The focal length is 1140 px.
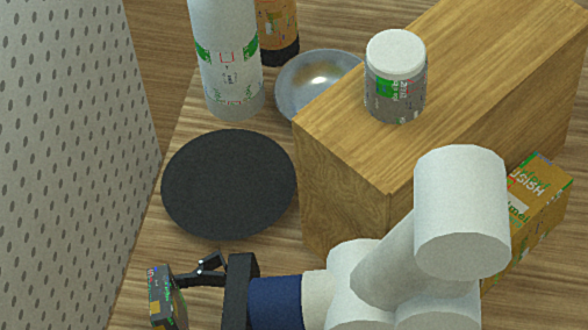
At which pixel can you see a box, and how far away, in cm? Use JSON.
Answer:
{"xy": [167, 307], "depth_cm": 130.7}

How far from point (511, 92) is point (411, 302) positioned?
289mm

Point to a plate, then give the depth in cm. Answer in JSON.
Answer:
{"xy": [228, 184], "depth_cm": 161.0}

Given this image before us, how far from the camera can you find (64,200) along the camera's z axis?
1.964 metres

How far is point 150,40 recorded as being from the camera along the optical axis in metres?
2.715

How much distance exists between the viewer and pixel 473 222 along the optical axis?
3.561ft

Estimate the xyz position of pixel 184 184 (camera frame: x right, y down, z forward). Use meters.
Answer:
(-0.153, 0.027, 1.609)

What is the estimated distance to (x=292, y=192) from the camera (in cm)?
157.8

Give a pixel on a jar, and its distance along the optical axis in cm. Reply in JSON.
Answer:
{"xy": [395, 76], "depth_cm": 123.8}

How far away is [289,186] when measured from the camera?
1.586 meters

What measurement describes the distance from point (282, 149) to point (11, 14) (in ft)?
1.419

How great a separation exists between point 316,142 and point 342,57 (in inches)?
16.01

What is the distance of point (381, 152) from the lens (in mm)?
1290

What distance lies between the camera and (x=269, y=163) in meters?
1.620

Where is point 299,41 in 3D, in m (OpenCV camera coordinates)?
(0.008, -0.190, 1.743)

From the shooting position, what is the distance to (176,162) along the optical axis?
1.621 metres
